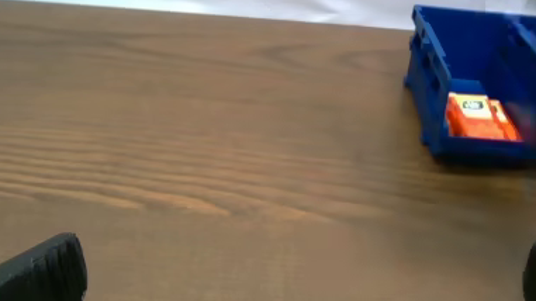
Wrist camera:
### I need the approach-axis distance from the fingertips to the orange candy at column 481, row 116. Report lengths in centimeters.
28.4 cm.

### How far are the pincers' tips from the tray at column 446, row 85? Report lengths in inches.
11.4 in.

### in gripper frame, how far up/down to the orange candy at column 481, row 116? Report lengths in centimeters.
11.5 cm down.

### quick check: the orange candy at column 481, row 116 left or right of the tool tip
Right.

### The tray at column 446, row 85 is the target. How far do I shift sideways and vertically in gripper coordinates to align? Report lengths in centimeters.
10.1 cm right / 7.6 cm down.

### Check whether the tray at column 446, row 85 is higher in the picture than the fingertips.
Yes.

